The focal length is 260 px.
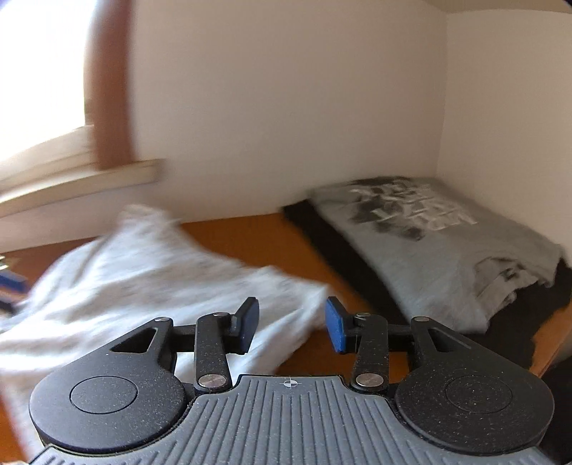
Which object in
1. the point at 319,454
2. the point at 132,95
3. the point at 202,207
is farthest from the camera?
the point at 202,207

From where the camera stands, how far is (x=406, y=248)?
27.2 cm

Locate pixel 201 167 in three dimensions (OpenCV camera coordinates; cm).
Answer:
(-13.5, -11.3, 38.1)

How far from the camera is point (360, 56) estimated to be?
40.7 cm

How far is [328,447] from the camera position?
0.124 ft

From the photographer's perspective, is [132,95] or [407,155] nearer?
[132,95]

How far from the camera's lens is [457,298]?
0.199 m

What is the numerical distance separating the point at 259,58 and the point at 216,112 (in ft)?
0.363

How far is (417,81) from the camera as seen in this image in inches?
17.19

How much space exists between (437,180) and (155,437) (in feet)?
1.970

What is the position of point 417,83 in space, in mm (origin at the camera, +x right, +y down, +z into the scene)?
(264, -328, 440)

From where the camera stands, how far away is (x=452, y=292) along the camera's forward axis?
204 mm

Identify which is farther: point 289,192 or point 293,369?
point 289,192

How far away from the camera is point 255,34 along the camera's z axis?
1.036 ft

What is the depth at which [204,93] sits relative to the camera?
331 mm

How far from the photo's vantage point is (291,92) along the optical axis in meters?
0.390

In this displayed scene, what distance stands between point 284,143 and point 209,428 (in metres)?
0.434

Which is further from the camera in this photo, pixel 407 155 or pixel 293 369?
pixel 407 155

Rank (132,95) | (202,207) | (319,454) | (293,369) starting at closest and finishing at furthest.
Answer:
(319,454) → (293,369) → (132,95) → (202,207)

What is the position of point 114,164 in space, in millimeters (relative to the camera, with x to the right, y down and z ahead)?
(-270, -120, 337)

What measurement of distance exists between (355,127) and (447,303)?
37.9cm

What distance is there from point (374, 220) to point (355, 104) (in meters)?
0.255

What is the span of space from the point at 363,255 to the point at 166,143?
1.025 ft
